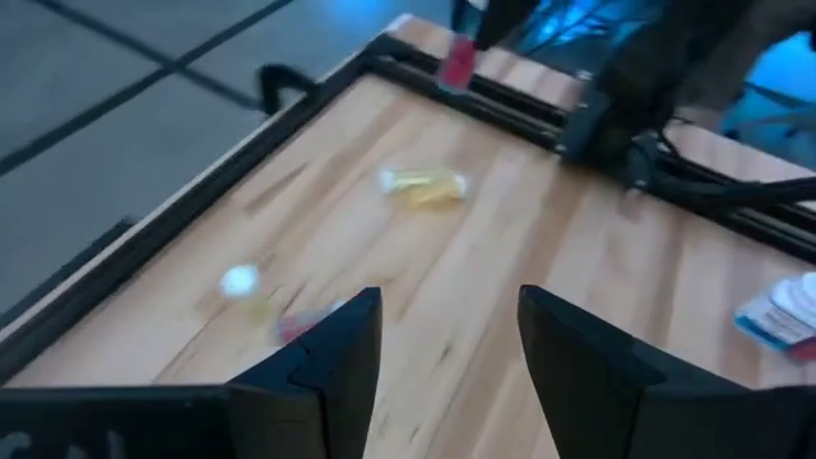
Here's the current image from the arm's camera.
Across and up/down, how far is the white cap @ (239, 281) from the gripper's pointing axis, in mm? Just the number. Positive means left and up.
+155, -99
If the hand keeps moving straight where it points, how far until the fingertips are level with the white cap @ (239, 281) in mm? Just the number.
211
